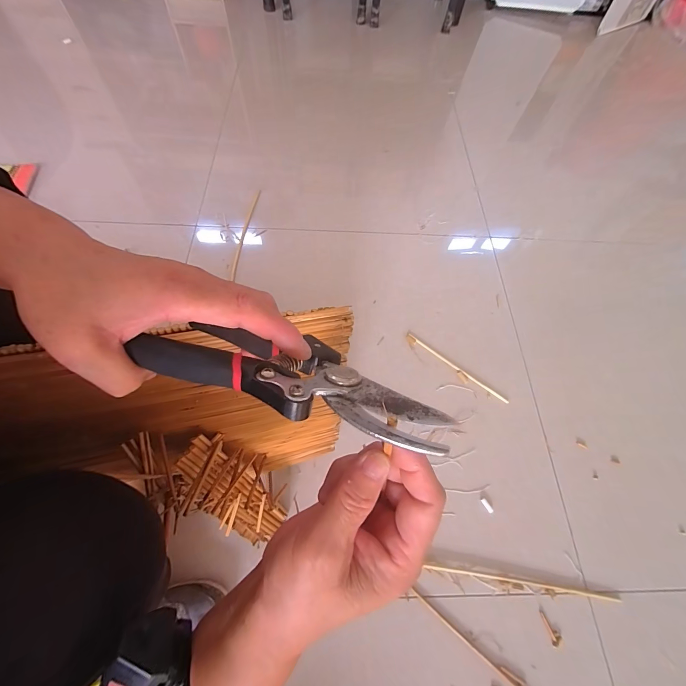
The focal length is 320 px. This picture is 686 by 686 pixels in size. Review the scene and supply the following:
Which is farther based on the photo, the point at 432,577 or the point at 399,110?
the point at 399,110

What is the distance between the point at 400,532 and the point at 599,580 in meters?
0.63

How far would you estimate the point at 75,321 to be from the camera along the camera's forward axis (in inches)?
6.05

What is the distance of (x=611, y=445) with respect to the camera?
2.134ft

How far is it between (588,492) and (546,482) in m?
0.08

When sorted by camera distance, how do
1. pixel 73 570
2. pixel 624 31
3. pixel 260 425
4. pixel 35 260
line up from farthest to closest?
pixel 624 31 → pixel 260 425 → pixel 73 570 → pixel 35 260

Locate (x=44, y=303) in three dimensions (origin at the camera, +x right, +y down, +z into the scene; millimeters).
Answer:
(-141, -19, 154)

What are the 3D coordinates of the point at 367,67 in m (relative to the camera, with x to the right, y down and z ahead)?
(0.129, -1.431, 1.683)

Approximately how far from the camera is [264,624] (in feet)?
0.55

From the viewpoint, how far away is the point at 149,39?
171.2 centimetres

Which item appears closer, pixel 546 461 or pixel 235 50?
pixel 546 461

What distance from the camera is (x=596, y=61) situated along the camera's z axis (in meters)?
1.66

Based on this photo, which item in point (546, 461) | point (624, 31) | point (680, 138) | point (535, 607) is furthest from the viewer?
point (680, 138)

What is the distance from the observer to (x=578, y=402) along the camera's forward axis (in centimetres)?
69.2

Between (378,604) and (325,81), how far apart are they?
2.24 m

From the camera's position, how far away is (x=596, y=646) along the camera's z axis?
19.94 inches

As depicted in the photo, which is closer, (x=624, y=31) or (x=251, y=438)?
(x=251, y=438)

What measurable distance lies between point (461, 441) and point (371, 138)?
1923mm

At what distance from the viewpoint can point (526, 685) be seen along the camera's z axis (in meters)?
0.48

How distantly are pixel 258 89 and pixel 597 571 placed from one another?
2.44 metres

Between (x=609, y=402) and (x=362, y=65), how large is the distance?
1.91 metres

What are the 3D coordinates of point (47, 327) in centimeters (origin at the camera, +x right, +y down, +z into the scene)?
(-13.8, -0.7, 15.1)

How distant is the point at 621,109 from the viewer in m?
1.80
